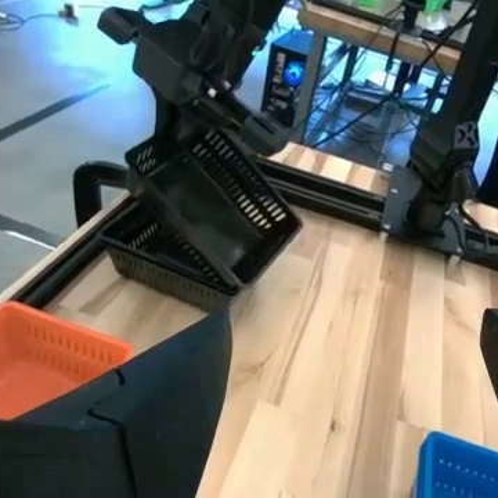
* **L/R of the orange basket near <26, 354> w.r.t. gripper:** Left
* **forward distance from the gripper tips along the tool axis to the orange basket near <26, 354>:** 0.209 meters
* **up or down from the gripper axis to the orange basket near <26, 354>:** Down
